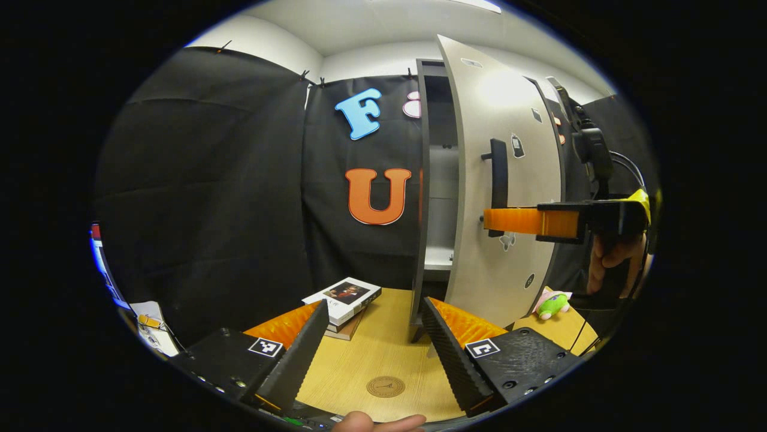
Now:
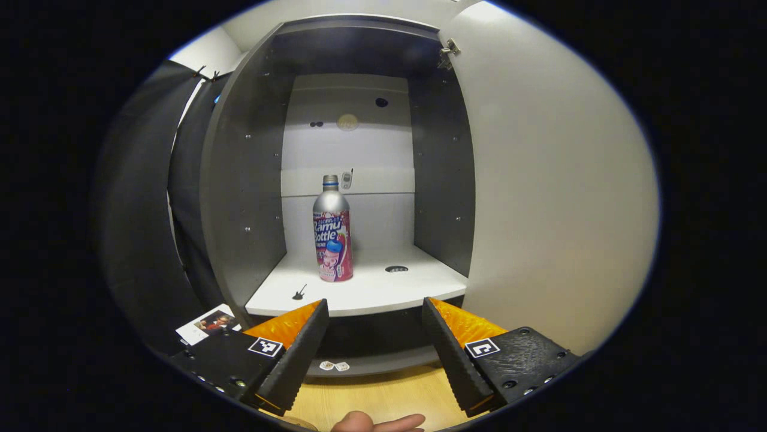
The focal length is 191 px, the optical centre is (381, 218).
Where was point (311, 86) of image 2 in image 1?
[440, 114]
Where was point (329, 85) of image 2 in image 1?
[453, 115]
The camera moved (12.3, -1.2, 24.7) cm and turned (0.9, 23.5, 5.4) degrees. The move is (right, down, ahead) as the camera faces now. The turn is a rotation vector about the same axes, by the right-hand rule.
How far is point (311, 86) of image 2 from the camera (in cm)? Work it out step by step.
Match in image 1: (440, 114)
Lens distortion: too large to triangulate
Depth by eye ≈ 40.6 cm
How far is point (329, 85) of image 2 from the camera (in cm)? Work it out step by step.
Match in image 1: (453, 115)
Lens distortion: too large to triangulate
Depth by eye ≈ 41.8 cm
